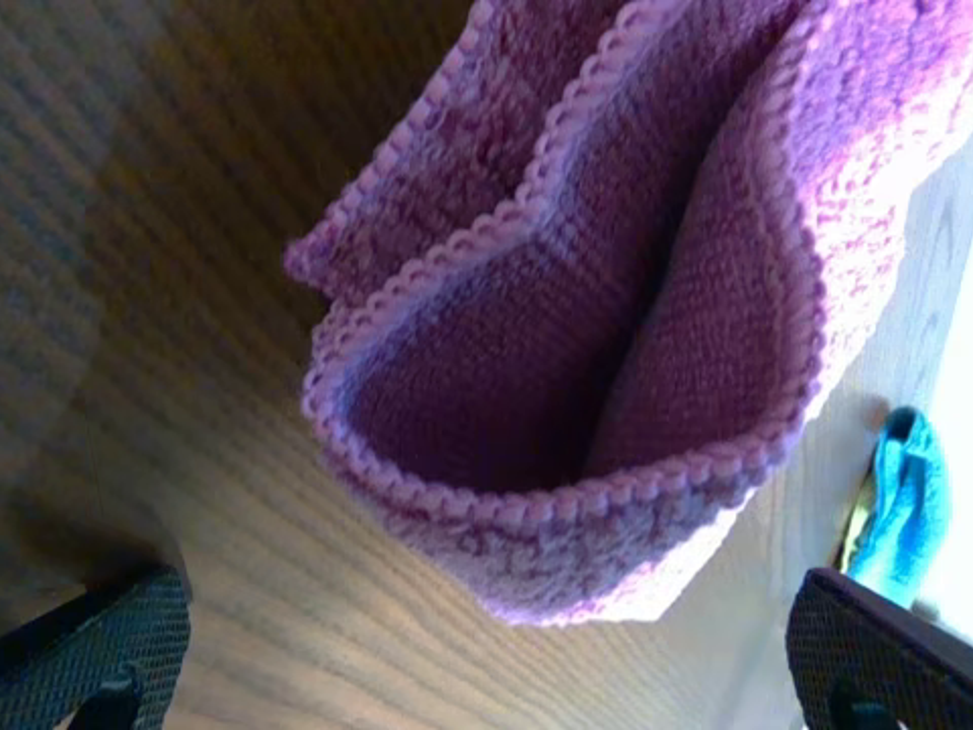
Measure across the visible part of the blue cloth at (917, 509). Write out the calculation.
True span ≈ 5.9 cm
Edge pixels: (877, 501), (950, 517)
Span in pixels = sqrt((950 - 877)^2 + (517 - 501)^2) = 75 px
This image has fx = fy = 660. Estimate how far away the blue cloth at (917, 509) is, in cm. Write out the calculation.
Distance = focal length * true span / span in pixels = 660 * 5.9 / 75 = 51.9 cm
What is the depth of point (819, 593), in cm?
8.7
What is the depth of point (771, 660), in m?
0.546
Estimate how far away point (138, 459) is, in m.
0.090
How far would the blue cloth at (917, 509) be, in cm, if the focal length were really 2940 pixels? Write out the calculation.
Distance = focal length * true span / span in pixels = 2940 * 5.9 / 75 = 231.3 cm
